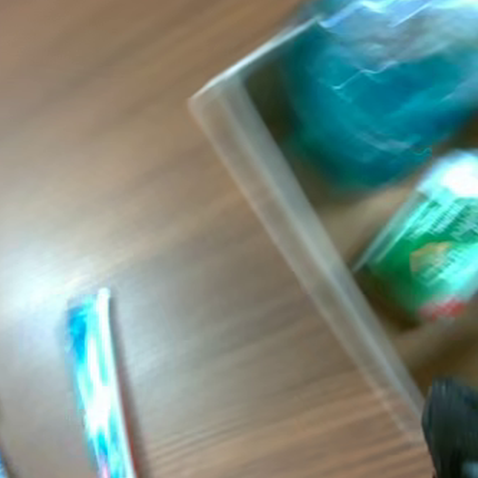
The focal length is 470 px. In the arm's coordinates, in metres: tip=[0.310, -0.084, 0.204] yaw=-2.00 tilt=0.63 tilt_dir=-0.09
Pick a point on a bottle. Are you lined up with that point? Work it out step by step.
Bottle: pixel (452, 237)
Where the gripper would land if lowered vertically: (279, 329)
Gap right in the image ≈ 0.099 m
Gap up in the image ≈ 0.055 m
Image right, in the arm's axes = (cos(yaw), sin(yaw)) = (cos(-2.00), sin(-2.00)) = (-0.416, -0.909)
Image up, in the arm's axes = (-sin(yaw), cos(yaw)) = (0.909, -0.416)
Move = gap right · image right + gap up · image up = 0.099 · (-0.416, -0.909) + 0.055 · (0.909, -0.416) = (0.009, -0.113) m
Goal = tip + move = (0.310, -0.084) + (0.009, -0.113) = (0.319, -0.197) m
Distance to move = √(0.009² + (-0.113)²) = 0.113 m
Lined up (within 0.02 m)? 0.113 ≥ 0.02, so no
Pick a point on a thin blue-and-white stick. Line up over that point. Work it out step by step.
Thin blue-and-white stick: pixel (99, 395)
Where the gripper would land if lowered vertically: (279, 329)
Gap right in the image ≈ -0.123 m
Gap up in the image ≈ -0.049 m
Image right, in the arm's axes = (cos(yaw), sin(yaw)) = (cos(-2.00), sin(-2.00)) = (-0.416, -0.909)
Image up, in the arm's axes = (-sin(yaw), cos(yaw)) = (0.909, -0.416)
Move = gap right · image right + gap up · image up = -0.123 · (-0.416, -0.909) + (-0.049) · (0.909, -0.416) = (0.007, 0.132) m
Goal = tip + move = (0.310, -0.084) + (0.007, 0.132) = (0.317, 0.048) m
Distance to move = √(0.007² + 0.132²) = 0.132 m
Lined up before the move (within 0.02 m)? 0.132 ≥ 0.02, so no
